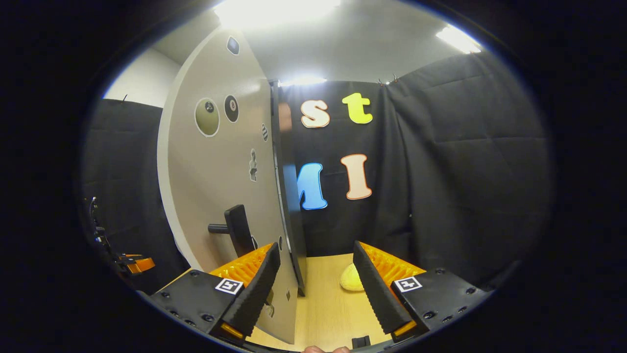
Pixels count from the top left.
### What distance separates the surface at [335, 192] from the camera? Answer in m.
0.363 metres.

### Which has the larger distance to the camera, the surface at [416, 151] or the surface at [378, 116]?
The surface at [378, 116].

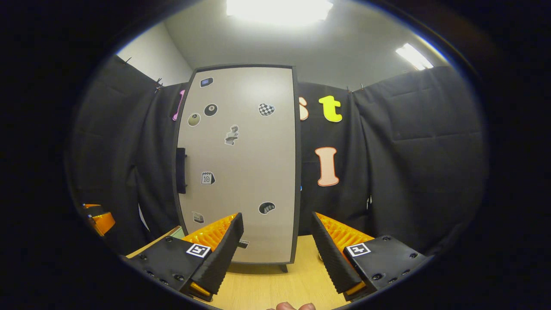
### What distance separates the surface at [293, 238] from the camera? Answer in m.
0.368 metres.

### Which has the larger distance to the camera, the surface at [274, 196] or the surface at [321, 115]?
The surface at [321, 115].

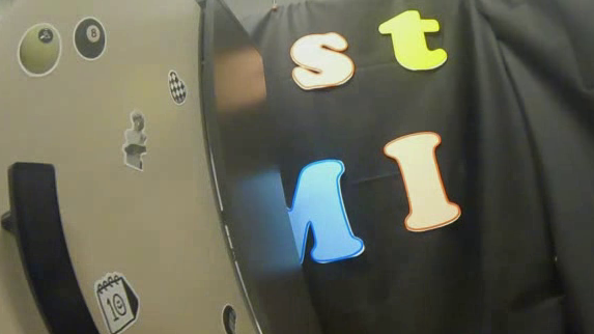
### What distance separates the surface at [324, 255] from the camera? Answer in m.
0.341 metres.

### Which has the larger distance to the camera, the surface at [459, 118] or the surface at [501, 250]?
The surface at [459, 118].

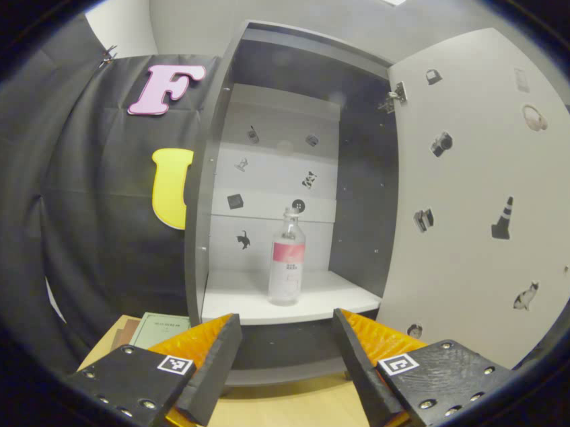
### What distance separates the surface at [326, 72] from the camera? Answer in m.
0.398 metres.

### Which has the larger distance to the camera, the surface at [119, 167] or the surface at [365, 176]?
The surface at [119, 167].

